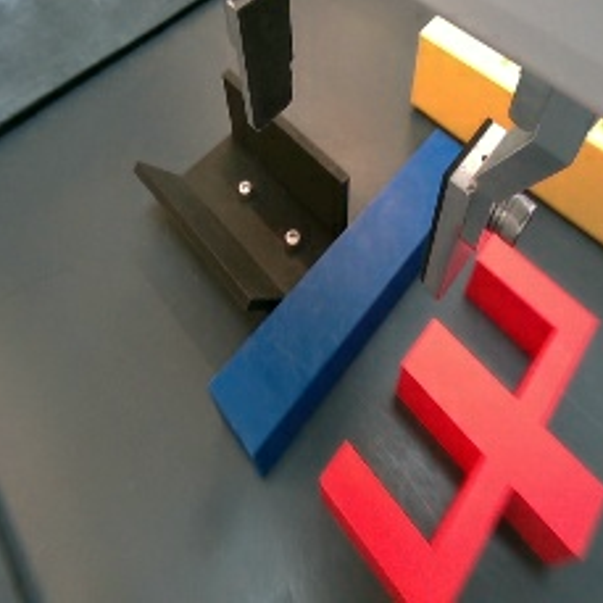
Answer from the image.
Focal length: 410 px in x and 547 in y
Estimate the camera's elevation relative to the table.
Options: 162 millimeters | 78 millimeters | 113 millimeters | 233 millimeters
233 millimeters
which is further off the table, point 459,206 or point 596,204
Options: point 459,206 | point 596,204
point 459,206
